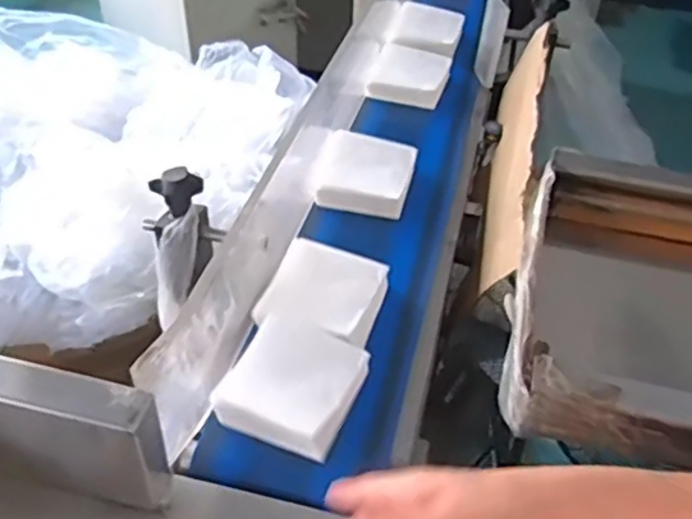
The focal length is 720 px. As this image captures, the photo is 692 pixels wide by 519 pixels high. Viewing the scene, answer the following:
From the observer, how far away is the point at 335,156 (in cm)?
79.5

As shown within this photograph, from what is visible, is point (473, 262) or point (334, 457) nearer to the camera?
point (334, 457)

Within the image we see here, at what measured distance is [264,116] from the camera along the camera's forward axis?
1103 mm

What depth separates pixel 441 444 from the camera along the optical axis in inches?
46.48

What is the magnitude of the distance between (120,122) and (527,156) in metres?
0.728

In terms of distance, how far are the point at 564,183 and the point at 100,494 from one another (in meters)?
0.488

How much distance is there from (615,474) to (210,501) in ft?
0.924

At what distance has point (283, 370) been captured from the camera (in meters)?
0.563

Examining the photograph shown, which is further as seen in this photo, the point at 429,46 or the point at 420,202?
the point at 429,46

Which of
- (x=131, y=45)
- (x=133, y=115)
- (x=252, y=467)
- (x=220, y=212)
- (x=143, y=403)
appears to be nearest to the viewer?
(x=143, y=403)

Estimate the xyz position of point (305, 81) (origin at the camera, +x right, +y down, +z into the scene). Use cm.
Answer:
(-6.7, -29.4, 119.5)

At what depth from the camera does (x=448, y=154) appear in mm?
868

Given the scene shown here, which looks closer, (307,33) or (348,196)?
(348,196)

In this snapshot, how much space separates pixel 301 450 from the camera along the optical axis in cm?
54.5

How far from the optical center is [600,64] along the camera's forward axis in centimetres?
127.9

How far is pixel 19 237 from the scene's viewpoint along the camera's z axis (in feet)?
3.126

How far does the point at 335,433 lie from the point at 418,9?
2.441ft

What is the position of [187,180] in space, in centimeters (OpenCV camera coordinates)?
(-13.7, -6.8, 62.5)

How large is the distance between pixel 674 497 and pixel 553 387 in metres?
0.121

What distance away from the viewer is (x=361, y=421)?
0.580m

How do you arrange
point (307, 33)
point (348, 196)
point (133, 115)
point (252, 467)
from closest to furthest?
point (252, 467)
point (348, 196)
point (133, 115)
point (307, 33)

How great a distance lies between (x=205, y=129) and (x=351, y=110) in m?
0.236

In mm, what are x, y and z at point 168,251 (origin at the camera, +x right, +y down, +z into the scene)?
(-158, -7, 645)
